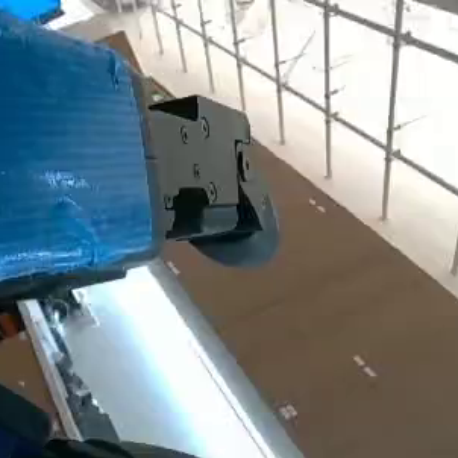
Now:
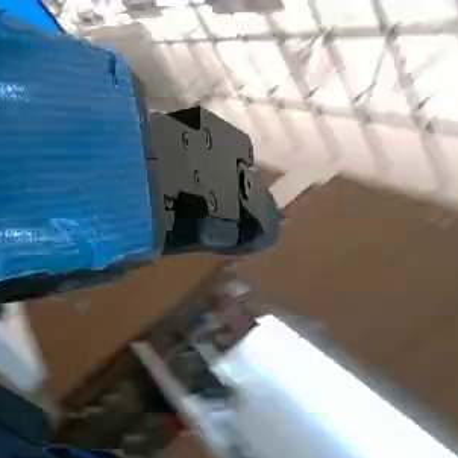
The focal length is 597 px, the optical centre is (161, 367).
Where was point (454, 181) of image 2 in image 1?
[342, 174]
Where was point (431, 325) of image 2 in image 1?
[279, 298]
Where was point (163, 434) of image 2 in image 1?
[0, 330]
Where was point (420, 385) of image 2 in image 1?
[253, 350]
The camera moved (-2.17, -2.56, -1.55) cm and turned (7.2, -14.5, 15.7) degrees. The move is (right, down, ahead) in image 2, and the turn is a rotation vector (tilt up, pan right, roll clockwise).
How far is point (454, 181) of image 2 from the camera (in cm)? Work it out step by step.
Same point in image 1: (342, 174)
Lens distortion: small
With the camera's turn undone = (342, 174) rotated by (-7.2, 14.5, -15.7) degrees = (456, 173)
Parallax in y = 173 - 181 = -8 px, too small to triangulate
Estimated depth ≈ 326.9 cm
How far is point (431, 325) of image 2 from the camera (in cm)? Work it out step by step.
Same point in image 1: (279, 298)
Lens distortion: small
With the camera's turn undone = (279, 298) rotated by (-7.2, 14.5, -15.7) degrees = (429, 317)
Parallax in y = 317 - 325 = -8 px, too small to triangulate
Estimated depth ≈ 227.2 cm
